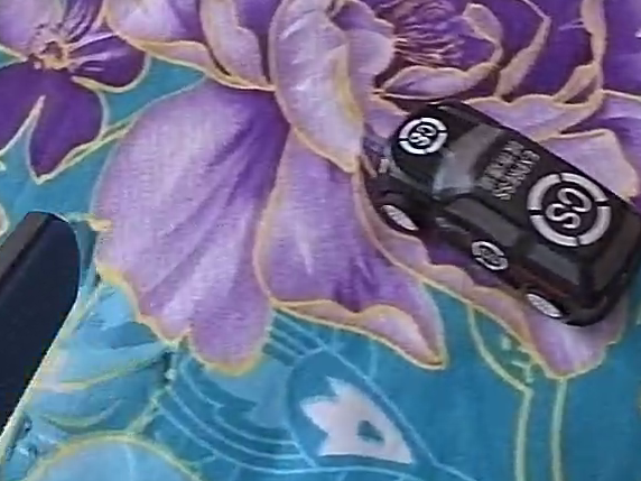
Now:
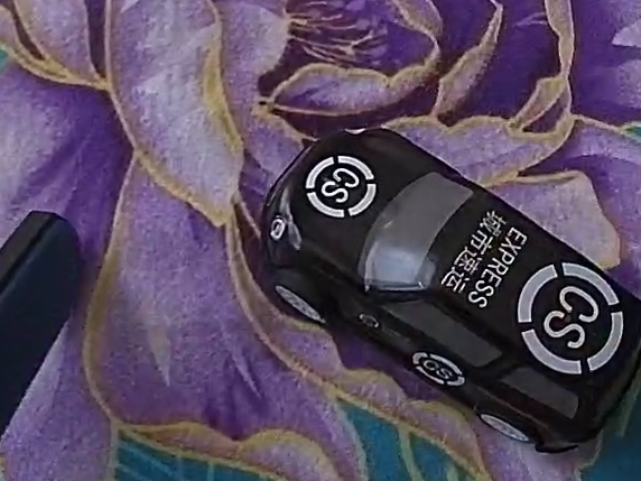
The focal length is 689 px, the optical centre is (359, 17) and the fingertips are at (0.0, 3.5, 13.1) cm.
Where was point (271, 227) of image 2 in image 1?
[379, 166]
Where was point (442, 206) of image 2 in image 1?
[484, 140]
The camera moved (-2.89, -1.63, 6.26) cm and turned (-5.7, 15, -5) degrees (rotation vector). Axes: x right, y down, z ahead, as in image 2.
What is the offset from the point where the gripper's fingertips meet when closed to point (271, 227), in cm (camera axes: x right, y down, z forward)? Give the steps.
Match in image 1: (379, 166)
Lens distortion: small
With the camera's turn undone = (379, 166) rotated by (5.7, -15, 5) degrees = (186, 92)
Disparity in y = 92 - 227 = -135 px
Pixels from centre = 92 - 17 = 75 px
Depth = (focal length * move down - pixels from centre * move ahead) / disparity = (689 * (-1.63) - 75 * 6.26) / (-135) = (-1123.07 - 469.5) / (-135) = -1592.57 / (-135) = 11.8 cm
Right of the camera = (x - centre x) * depth / focal length = (271 - 359) * 11.8 / 689 = -1.5 cm
Down from the camera = (y - centre y) * depth / focal length = (227 - 17) * 11.8 / 689 = 3.6 cm
Offset = (right, down, depth) - fingertips = (-1.5, 3.6, 11.8) - (0.0, 3.5, 13.1) = (-1.5, 0.1, -1.3) cm
Between the fingers? yes
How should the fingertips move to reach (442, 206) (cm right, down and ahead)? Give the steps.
Match in image 1: (484, 140)
Lens distortion: small
With the camera's turn undone = (484, 140) rotated by (5.7, -15, 5) degrees = (294, 71)
Disparity in x = 294 - 442 = -148 px
Pixels from centre = 294 - 359 = -65 px
Depth = (focal length * move right - pixels from centre * move ahead) / disparity = (689 * (-2.89) - (-65) * 6.26) / (-148) = (-1991.21 - (-406.9)) / (-148) = -1584.31 / (-148) = 10.7 cm
Right of the camera = (x - centre x) * depth / focal length = (442 - 359) * 10.7 / 689 = 1.3 cm
Down from the camera = (y - centre y) * depth / focal length = (206 - 17) * 10.7 / 689 = 2.9 cm
Offset = (right, down, depth) - fingertips = (1.3, 2.9, 10.7) - (0.0, 3.5, 13.1) = (1.3, -0.6, -2.4) cm
Between the fingers? maybe
